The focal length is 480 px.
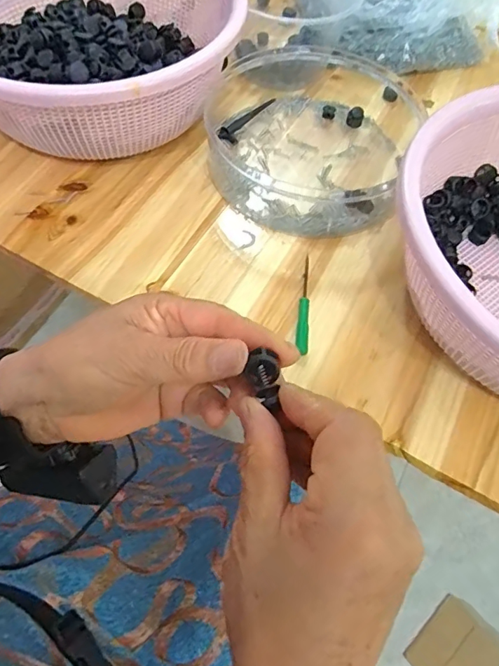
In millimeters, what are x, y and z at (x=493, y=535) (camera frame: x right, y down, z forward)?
(537, 447, 1057)

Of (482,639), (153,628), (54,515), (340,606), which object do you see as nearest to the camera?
(340,606)

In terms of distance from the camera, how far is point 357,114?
484 millimetres

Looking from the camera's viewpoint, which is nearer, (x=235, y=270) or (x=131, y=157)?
(x=235, y=270)

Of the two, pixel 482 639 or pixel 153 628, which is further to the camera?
pixel 482 639

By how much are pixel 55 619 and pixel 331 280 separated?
1.089ft

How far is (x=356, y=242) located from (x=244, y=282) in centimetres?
11.0

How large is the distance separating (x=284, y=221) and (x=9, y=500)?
408 millimetres

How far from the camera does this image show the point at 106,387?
0.760 ft

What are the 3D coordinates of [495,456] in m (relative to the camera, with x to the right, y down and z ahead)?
(0.174, 0.087, 0.339)

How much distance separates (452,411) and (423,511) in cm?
81.5

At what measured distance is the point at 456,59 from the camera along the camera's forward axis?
0.55 metres

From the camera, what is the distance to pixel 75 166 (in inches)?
17.82

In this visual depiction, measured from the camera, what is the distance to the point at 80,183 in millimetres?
442

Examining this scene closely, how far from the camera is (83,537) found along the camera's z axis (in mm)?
502

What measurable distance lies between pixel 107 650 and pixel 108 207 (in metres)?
0.37

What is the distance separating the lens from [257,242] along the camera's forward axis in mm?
418

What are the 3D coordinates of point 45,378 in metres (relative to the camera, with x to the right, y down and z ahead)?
(-0.100, 0.022, 0.236)

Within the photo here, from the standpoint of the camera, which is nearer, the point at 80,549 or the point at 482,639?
the point at 80,549

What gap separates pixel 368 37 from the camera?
0.54 metres

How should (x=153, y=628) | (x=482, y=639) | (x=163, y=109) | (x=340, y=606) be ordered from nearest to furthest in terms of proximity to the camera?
(x=340, y=606) → (x=163, y=109) → (x=153, y=628) → (x=482, y=639)

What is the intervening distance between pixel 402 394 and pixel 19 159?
405mm

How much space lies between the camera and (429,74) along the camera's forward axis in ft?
1.81
